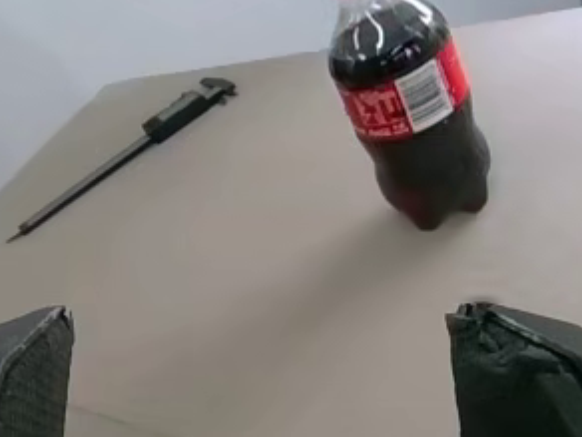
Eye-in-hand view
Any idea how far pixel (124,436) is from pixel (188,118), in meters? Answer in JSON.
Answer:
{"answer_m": 0.33}
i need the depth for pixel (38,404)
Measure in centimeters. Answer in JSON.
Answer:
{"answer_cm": 8}
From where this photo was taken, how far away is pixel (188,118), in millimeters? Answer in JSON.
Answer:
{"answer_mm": 659}
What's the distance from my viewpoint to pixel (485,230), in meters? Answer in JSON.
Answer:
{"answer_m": 0.40}
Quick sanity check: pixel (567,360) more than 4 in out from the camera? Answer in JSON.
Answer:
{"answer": false}
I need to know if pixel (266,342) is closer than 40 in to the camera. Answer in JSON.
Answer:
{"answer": true}
